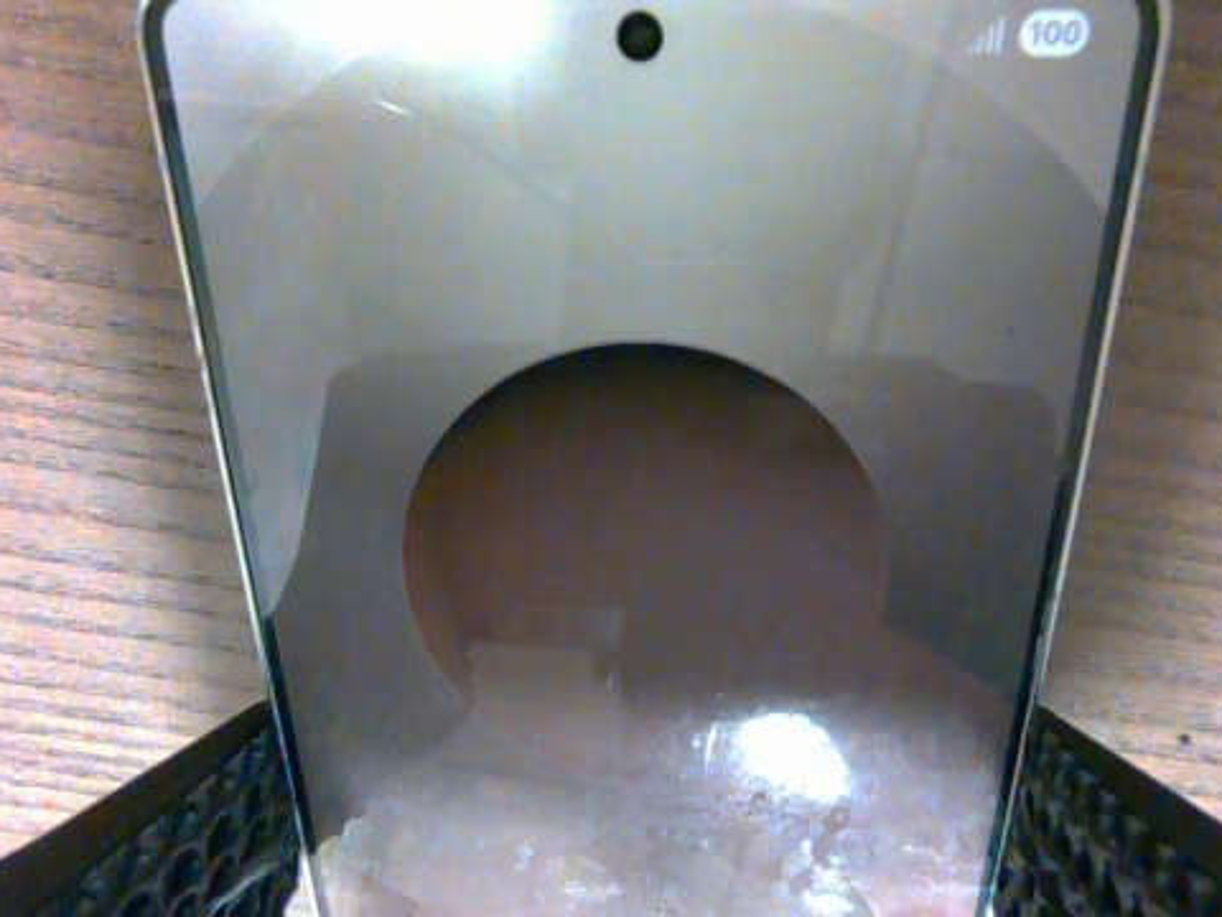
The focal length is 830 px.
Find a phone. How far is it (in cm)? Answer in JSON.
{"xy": [655, 266], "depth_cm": 6.4}
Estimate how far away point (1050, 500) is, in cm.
7.2
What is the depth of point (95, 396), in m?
0.082
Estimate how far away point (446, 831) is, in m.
0.088
